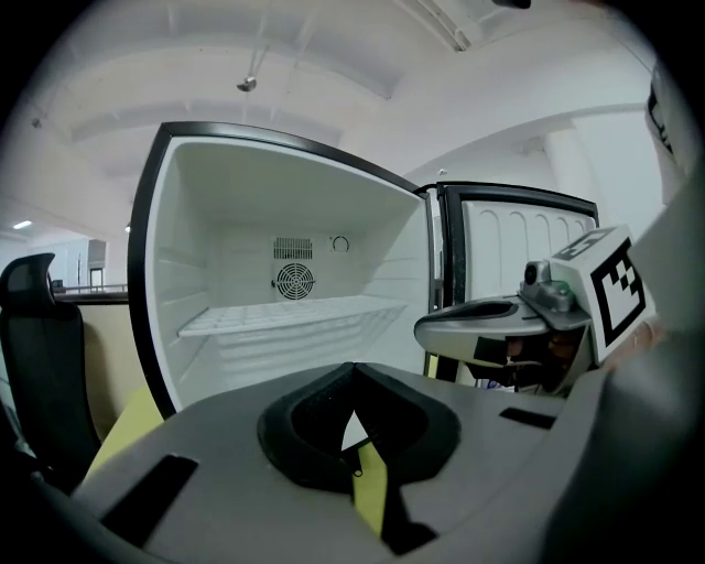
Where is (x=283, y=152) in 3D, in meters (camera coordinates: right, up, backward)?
(-0.076, 0.139, -0.145)

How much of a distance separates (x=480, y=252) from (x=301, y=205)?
320mm

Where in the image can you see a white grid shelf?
(293, 315)

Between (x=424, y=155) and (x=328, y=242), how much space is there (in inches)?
75.97

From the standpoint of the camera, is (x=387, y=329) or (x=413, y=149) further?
(x=413, y=149)

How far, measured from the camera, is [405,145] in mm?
1679

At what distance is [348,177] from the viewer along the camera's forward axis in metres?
0.206

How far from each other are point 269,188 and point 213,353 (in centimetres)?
29.9

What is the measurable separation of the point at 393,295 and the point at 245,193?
0.328m

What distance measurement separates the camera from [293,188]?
21.6 cm

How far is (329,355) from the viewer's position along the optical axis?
0.404 metres

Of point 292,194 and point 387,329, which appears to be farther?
point 387,329

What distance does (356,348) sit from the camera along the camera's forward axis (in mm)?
449

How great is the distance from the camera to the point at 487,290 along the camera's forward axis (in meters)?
0.237

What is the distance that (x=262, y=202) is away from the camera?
23.6 cm

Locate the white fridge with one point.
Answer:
(177,220)

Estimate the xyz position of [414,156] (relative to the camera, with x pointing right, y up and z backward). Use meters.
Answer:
(0.717, 1.457, -1.620)

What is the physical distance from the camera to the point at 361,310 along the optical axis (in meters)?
0.268

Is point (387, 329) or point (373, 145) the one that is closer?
point (387, 329)
